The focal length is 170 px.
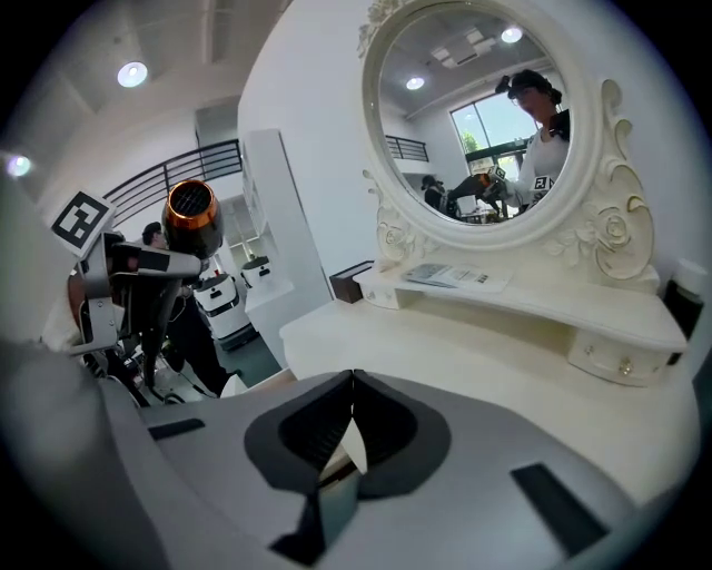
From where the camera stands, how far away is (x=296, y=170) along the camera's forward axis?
89.9 centimetres

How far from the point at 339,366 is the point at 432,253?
0.353 metres

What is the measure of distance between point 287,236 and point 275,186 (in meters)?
0.343

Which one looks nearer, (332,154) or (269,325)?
(332,154)

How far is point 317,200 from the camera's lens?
0.837 metres

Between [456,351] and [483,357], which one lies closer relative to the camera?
[483,357]

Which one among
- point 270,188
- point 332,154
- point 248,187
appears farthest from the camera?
point 248,187

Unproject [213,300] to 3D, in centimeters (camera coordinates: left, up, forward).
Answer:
(185.4, -16.0, 181.1)

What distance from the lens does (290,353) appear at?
0.416 meters

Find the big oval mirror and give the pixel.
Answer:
[478,124]

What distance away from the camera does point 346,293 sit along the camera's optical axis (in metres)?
0.582

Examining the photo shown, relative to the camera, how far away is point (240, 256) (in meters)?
3.000

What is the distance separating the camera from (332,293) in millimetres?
1239

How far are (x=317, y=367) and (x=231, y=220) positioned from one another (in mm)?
3773

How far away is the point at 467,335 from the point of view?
0.283 m

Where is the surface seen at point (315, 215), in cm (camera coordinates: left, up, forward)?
(23.6, 42.9, 93.8)

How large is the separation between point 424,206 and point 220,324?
2.631 meters

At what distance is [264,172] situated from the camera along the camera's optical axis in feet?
2.874
